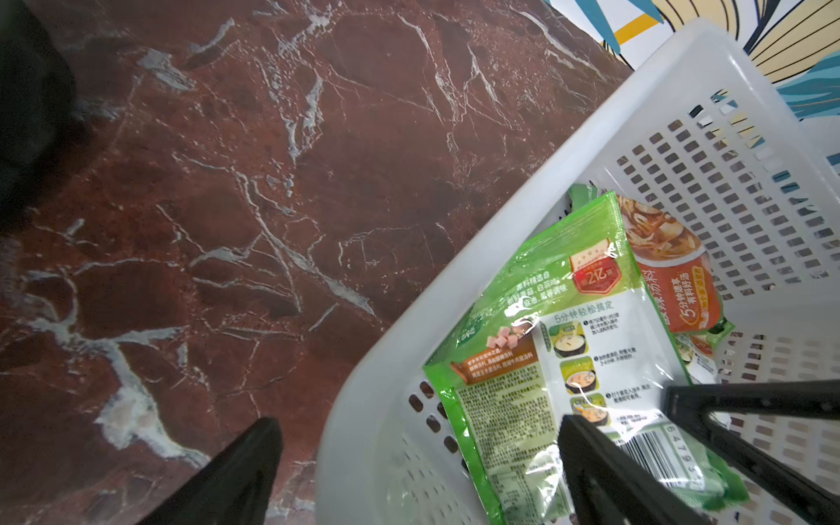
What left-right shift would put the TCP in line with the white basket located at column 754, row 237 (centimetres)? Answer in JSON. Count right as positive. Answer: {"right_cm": 27.7}
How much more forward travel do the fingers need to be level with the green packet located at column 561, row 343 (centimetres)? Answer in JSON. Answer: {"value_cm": 6.0}
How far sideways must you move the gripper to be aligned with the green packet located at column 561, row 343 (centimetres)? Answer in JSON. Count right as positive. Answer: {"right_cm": 7.7}
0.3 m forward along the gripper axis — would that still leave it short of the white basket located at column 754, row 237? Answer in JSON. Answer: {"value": false}
